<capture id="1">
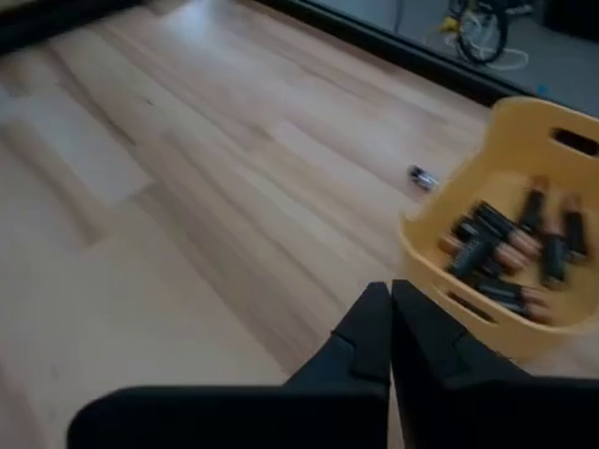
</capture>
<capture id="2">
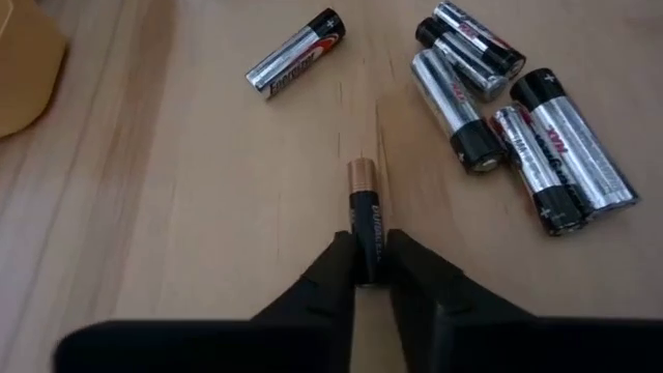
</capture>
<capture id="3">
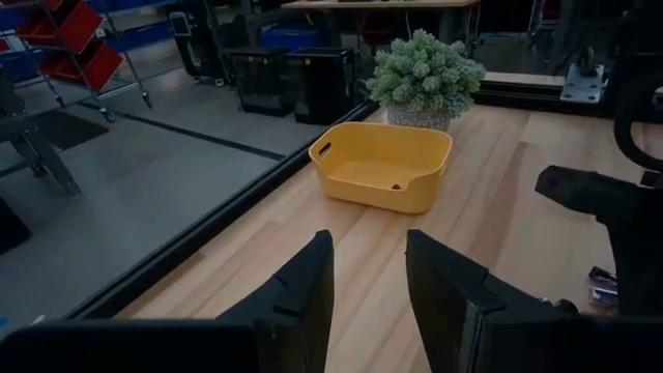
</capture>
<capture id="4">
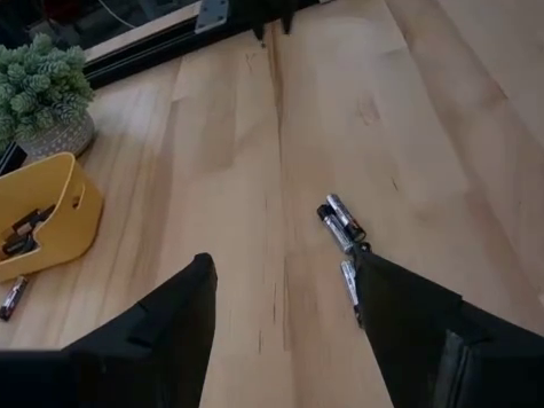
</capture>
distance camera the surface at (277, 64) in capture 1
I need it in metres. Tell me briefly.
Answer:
0.420 m.
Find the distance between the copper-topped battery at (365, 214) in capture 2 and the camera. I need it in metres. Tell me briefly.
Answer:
About 0.107 m from the camera.
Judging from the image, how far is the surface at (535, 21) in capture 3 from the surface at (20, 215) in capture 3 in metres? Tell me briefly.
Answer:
About 4.509 m.
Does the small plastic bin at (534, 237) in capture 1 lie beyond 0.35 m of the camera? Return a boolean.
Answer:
False
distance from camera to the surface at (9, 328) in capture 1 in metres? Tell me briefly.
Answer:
Its depth is about 0.259 m.
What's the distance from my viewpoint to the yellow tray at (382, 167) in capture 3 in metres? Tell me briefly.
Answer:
That's 0.450 m.
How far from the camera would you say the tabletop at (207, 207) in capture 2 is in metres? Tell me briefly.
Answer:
It's roughly 0.138 m from the lens.
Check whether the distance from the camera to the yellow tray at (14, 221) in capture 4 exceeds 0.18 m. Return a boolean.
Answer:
True
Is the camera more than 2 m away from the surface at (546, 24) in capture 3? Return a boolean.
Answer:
True
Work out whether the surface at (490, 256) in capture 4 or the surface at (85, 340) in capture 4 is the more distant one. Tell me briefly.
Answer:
The surface at (490, 256) in capture 4 is farther.
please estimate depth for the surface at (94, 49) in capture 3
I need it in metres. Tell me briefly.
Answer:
Roughly 3.120 m.
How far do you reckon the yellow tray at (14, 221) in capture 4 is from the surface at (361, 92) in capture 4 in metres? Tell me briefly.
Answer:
Looks like 0.397 m.
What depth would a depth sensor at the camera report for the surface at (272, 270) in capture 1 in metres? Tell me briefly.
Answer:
0.262 m, roughly.
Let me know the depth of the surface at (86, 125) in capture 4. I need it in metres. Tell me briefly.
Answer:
About 0.453 m.
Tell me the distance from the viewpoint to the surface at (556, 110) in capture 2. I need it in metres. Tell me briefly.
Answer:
0.103 m or so.
